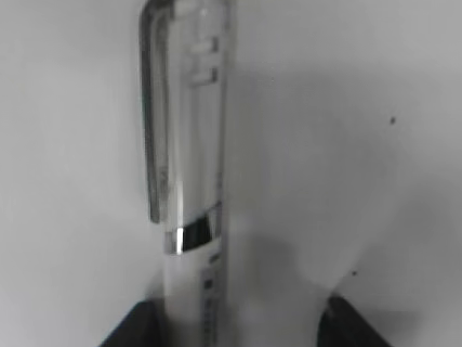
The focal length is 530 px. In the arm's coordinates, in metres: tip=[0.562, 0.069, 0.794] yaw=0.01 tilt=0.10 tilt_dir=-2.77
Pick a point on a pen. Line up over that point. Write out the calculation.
Pen: at (193, 236)
Where the gripper would land: (236, 315)
Offset right in the picture ≈ -0.008 m
Offset up in the picture ≈ 0.025 m
Picture right, in the arm's axes = (cos(yaw), sin(yaw)) = (cos(0.01), sin(0.01)) = (1.000, 0.010)
Picture up, in the arm's axes = (-sin(yaw), cos(yaw)) = (-0.010, 1.000)
Move = offset right * picture right + offset up * picture up = -0.008 * (1.000, 0.010) + 0.025 * (-0.010, 1.000) = (-0.008, 0.025) m
Goal = tip + move = (0.562, 0.069) + (-0.008, 0.025) = (0.554, 0.094) m
Length of the move = sqrt((-0.008)^2 + 0.025^2) = 0.026 m
Already lined up (within 0.02 m)? 0.026 >= 0.02, so no
